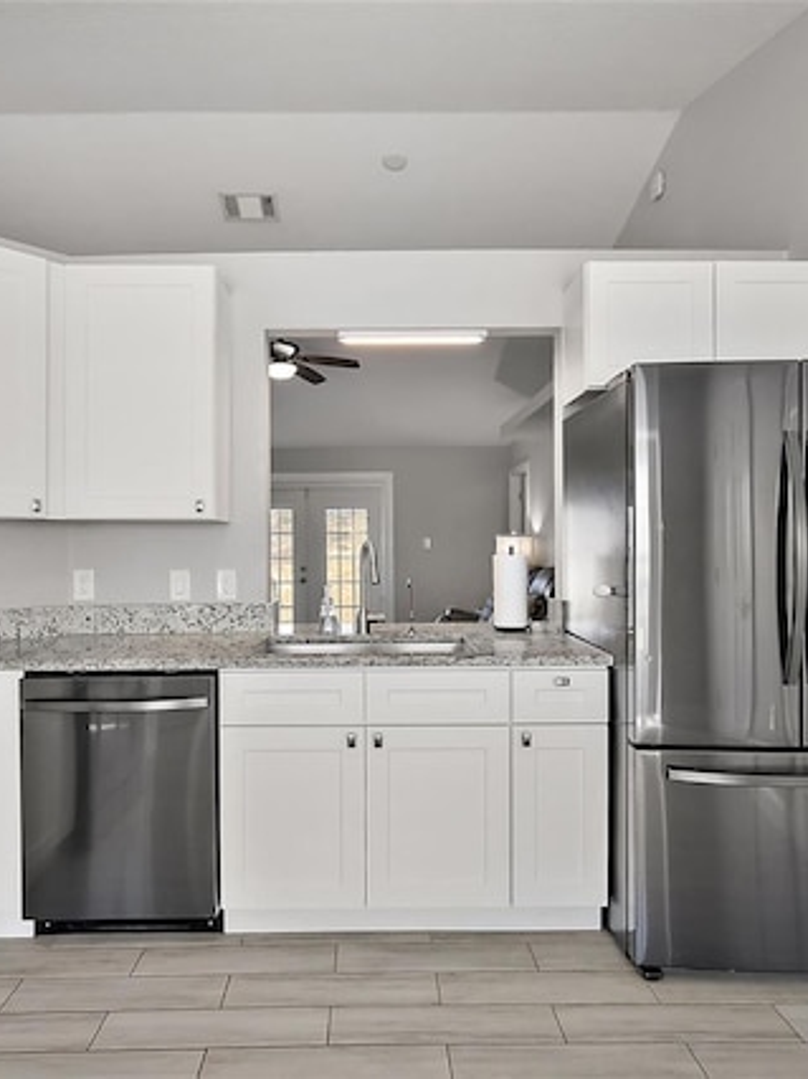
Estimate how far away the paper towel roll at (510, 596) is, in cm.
359.4
